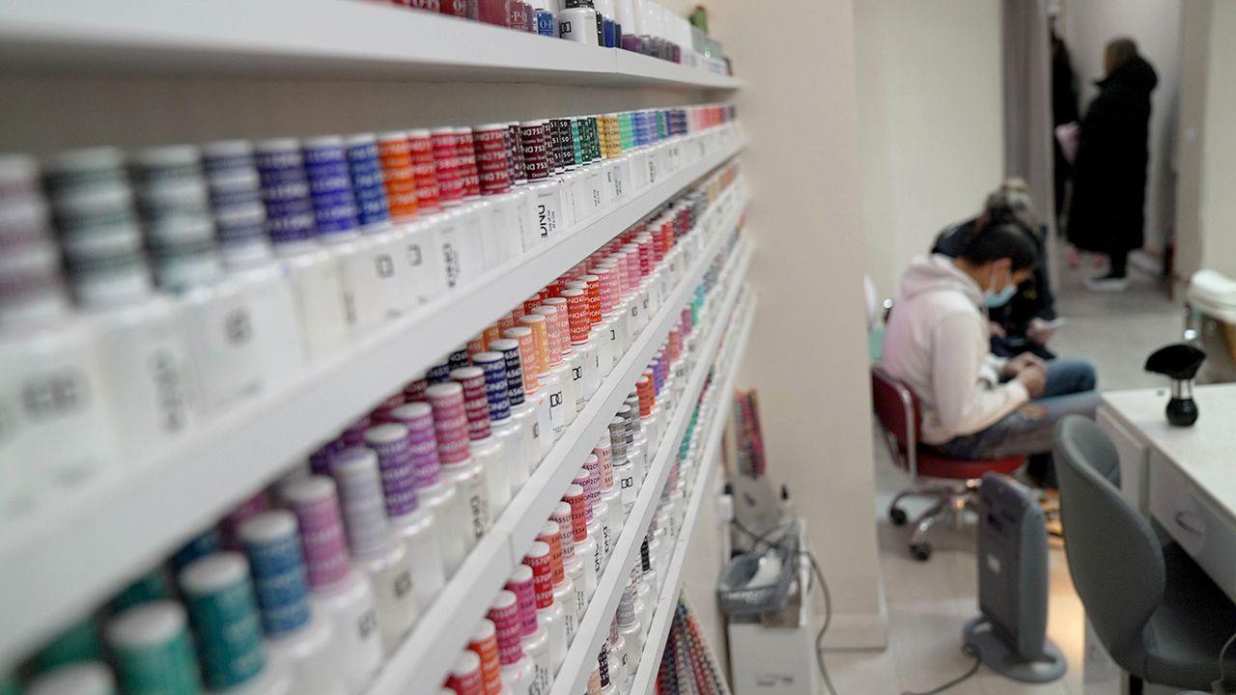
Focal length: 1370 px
What depth would a depth sensor at the camera report for the white nail polish bottle seen at (123, 303)? 36.8 cm
How far off is the white nail polish bottle seen at (123, 303) from the point at (99, 168)? 3.7 cm
In this picture, how far from the camera is the bottle cap seen at (224, 620)? 38.3 cm
At what distance from the camera does the point at (99, 168) appear? 36.8 cm
Please report the distance between the lens and the point at (172, 375). 36.7 cm
How far away from the viewer does the point at (162, 472) sit? 36.0 cm
Along the viewing direction, how far away is the point at (87, 238)? 36.7 cm
How distant is the point at (87, 238) from the bottle cap seen at (224, 620)? 11.1 cm
